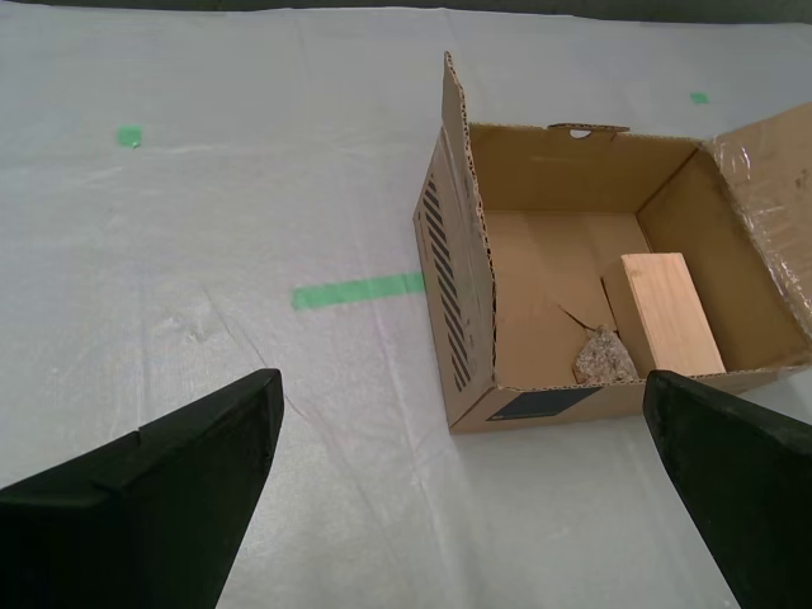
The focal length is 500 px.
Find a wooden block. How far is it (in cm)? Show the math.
Location: (661, 320)
Edge pixels: (619, 333), (701, 303)
Span in the image = √((701 - 619)² + (333 - 303)²) = 87 px
Actual span ≈ 6.8 cm
Depth = focal length × actual span / span in the image = 500 × 6.8 / 87 = 39.1 cm
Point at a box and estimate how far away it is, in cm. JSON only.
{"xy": [525, 212], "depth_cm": 46.8}
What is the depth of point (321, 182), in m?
0.447
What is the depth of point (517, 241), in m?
0.451
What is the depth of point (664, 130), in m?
0.581
